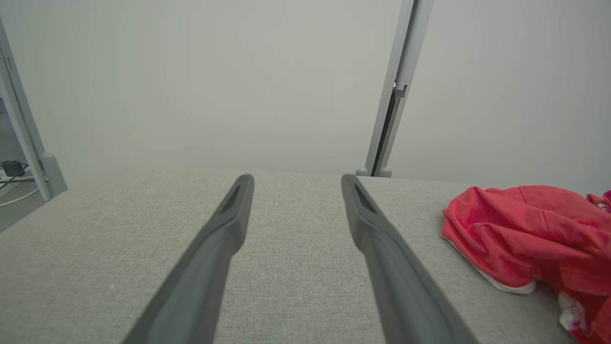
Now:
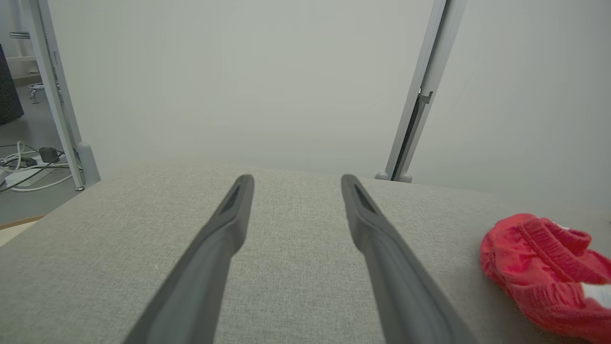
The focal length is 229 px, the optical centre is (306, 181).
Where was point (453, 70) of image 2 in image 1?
[425, 64]
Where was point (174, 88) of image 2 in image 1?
[141, 91]
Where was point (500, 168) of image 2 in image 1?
[475, 158]
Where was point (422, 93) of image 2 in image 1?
[397, 87]
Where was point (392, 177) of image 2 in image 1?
[372, 173]
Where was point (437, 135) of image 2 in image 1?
[414, 128]
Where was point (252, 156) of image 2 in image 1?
[229, 159]
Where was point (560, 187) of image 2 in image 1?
[533, 173]
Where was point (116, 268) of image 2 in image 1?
[69, 290]
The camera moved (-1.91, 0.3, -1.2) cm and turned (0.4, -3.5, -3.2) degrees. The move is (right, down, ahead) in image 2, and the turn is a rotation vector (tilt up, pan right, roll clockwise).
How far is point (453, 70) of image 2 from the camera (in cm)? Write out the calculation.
Match in image 1: (425, 64)
Lens distortion: small
Without the rotation = (425, 64) rotated by (-0.4, 3.5, 3.2) degrees = (450, 69)
Parallax in x = 450 − 453 = -3 px, too small to triangulate
Depth by eye ≈ 61.2 cm
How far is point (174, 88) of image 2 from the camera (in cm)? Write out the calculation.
Match in image 1: (141, 91)
Lens distortion: small
Without the rotation = (141, 91) rotated by (-0.4, 3.5, 3.2) degrees = (167, 88)
Parallax in x = 167 − 174 = -7 px, too small to triangulate
Depth by eye ≈ 65.4 cm
